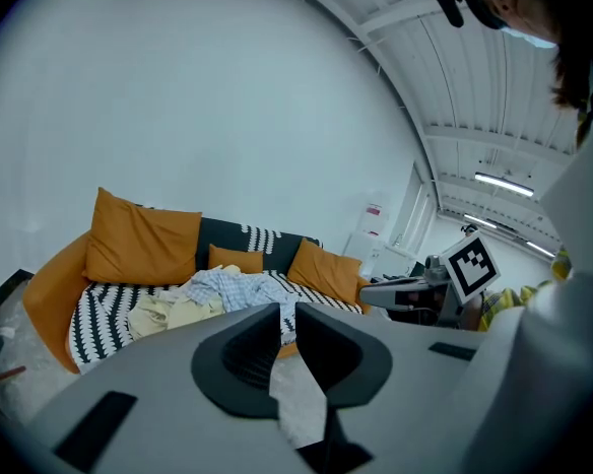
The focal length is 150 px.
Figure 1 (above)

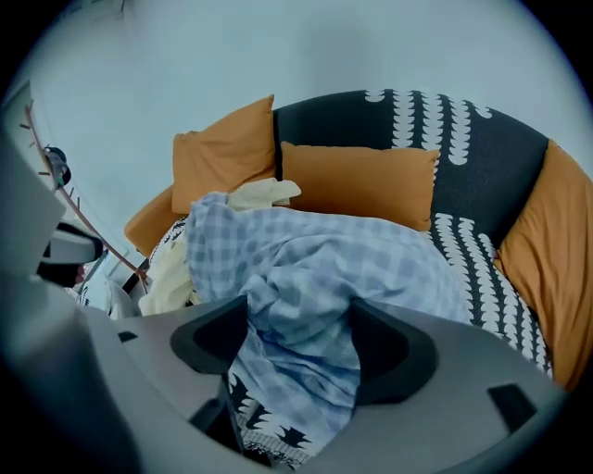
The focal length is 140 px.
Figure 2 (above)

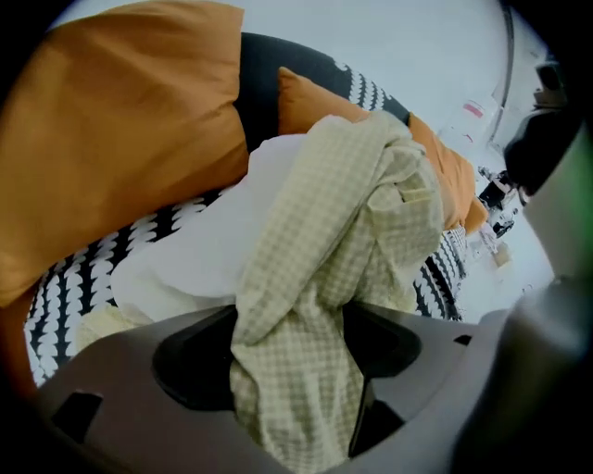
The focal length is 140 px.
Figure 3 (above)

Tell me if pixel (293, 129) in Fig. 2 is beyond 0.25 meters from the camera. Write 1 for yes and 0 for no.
1
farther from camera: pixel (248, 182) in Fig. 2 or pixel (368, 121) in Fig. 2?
Pixel (248, 182) in Fig. 2.
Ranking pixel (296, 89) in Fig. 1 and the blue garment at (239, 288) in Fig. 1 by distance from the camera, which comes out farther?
Pixel (296, 89) in Fig. 1.
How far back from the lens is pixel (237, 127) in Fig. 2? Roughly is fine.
0.33 meters.
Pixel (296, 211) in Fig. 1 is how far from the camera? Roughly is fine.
1.19 meters.
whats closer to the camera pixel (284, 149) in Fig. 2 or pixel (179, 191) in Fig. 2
Pixel (284, 149) in Fig. 2.
